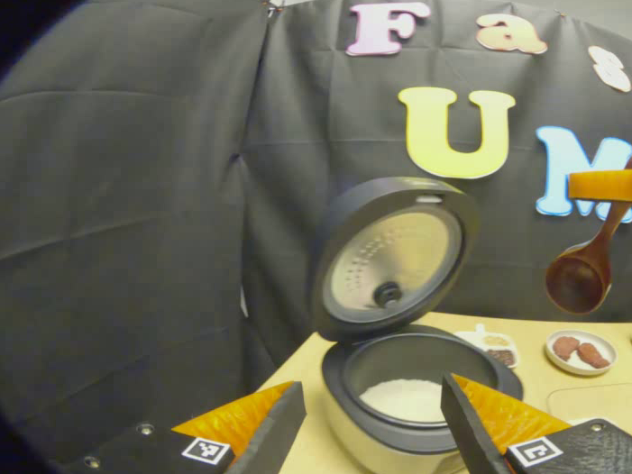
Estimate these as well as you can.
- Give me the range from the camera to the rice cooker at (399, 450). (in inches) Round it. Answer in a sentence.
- The rice cooker at (399, 450) is at a depth of 9 inches.
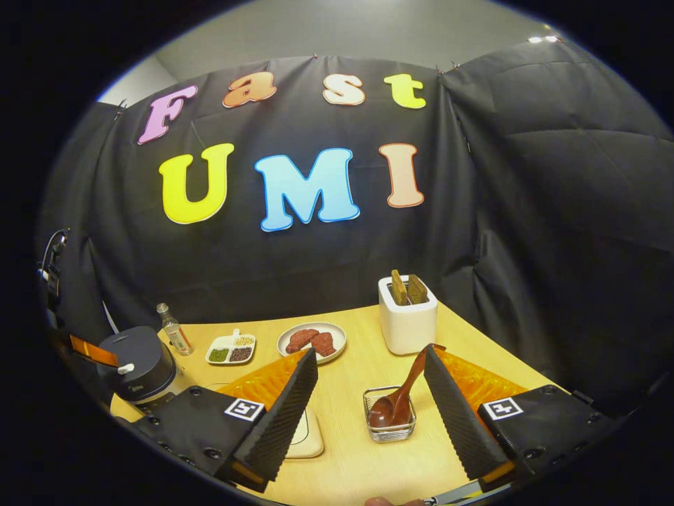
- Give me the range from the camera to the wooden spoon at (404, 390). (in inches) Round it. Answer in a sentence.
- The wooden spoon at (404, 390) is at a depth of 11 inches.
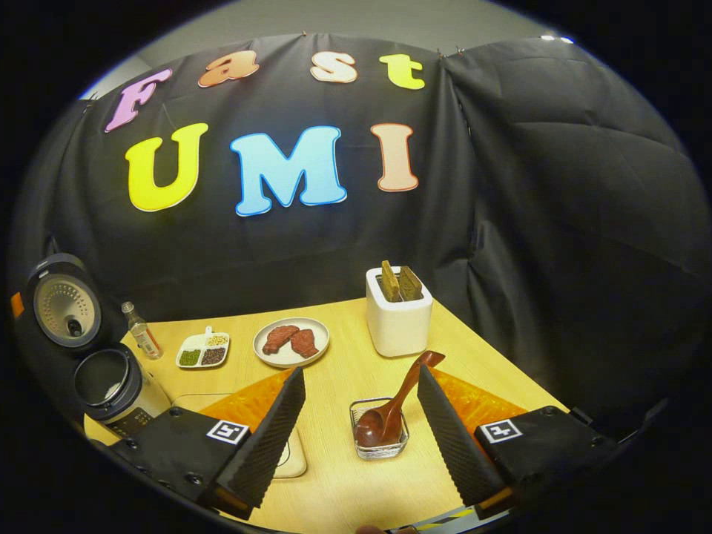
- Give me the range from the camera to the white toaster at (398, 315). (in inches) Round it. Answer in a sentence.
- The white toaster at (398, 315) is at a depth of 18 inches.
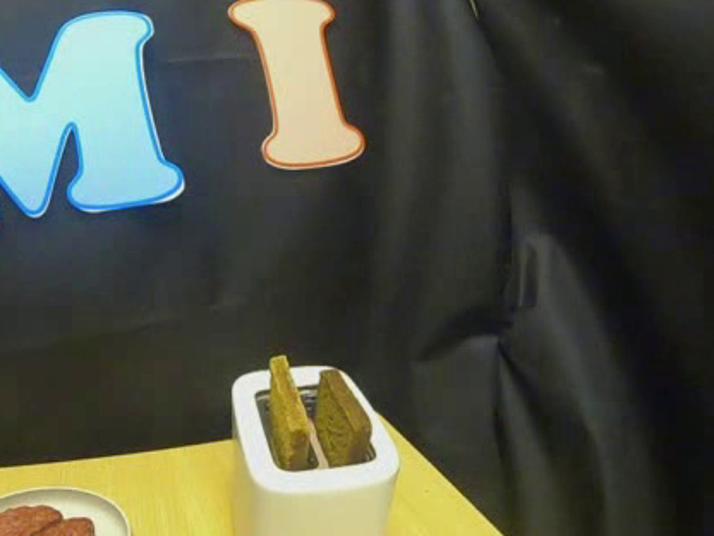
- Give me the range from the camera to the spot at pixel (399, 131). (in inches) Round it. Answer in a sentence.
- The spot at pixel (399, 131) is at a depth of 34 inches.
